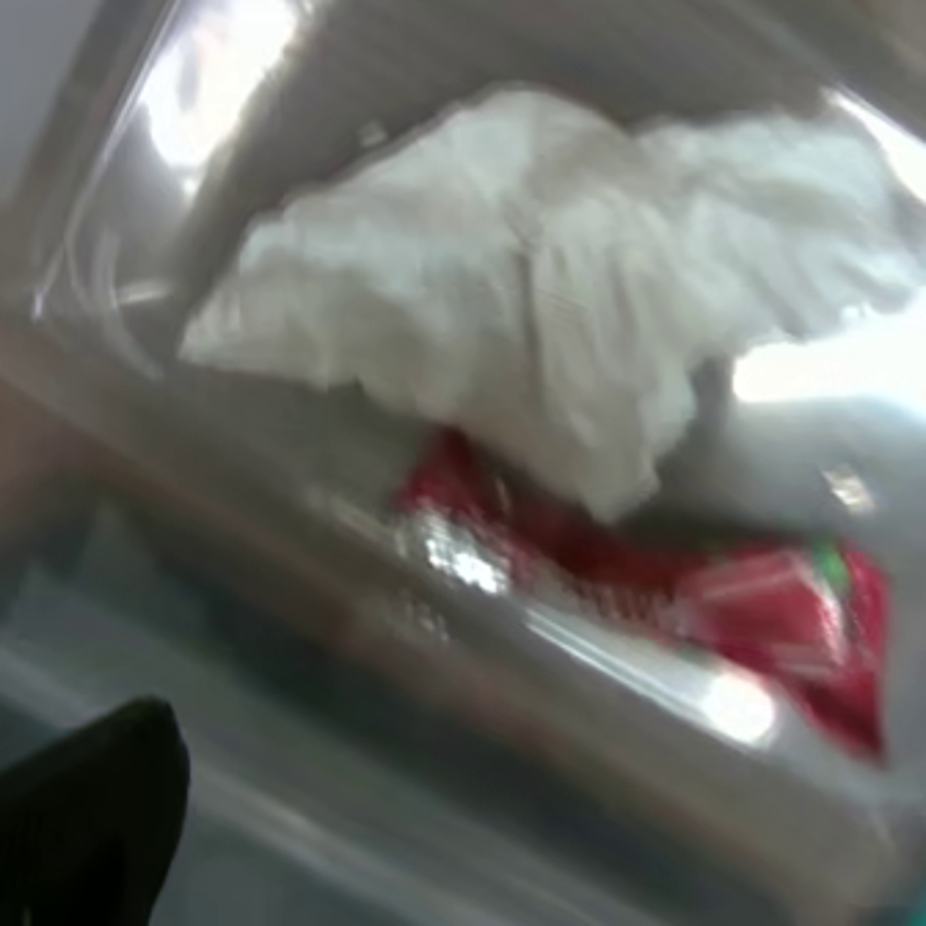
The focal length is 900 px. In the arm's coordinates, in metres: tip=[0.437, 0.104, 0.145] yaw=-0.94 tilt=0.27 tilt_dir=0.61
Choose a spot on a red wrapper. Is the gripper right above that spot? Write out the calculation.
Red wrapper: at (673, 591)
Going straight down, the gripper lands at: (588, 476)
Offset right in the image ≈ 0.021 m
Offset up in the image ≈ -0.026 m
Image right, in the arm's axes = (cos(yaw), sin(yaw)) = (cos(-0.94), sin(-0.94)) = (0.590, -0.808)
Image up, in the arm's axes = (-sin(yaw), cos(yaw)) = (0.808, 0.590)
Move = offset right × image right + offset up × image up = 0.021 × (0.590, -0.808) + (-0.026) × (0.808, 0.590) = (-0.009, -0.032) m
Target = tip + move = (0.437, 0.104) + (-0.009, -0.032) = (0.428, 0.072) m
Distance to move = √((-0.009)² + (-0.032)²) = 0.033 m
Lined up (within 0.02 m)? 0.033 ≥ 0.02, so no
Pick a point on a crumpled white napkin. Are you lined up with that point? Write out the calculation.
Crumpled white napkin: at (536, 282)
Going straight down, the gripper lands at: (588, 476)
Offset right in the image ≈ -0.012 m
Offset up in the image ≈ 0.046 m
Image right, in the arm's axes = (cos(yaw), sin(yaw)) = (cos(-0.94), sin(-0.94)) = (0.590, -0.808)
Image up, in the arm's axes = (-sin(yaw), cos(yaw)) = (0.808, 0.590)
Move = offset right × image right + offset up × image up = -0.012 × (0.590, -0.808) + 0.046 × (0.808, 0.590) = (0.030, 0.037) m
Target = tip + move = (0.437, 0.104) + (0.030, 0.037) = (0.467, 0.141) m
Distance to move = √(0.030² + 0.037²) = 0.048 m
Lined up (within 0.02 m)? 0.048 ≥ 0.02, so no
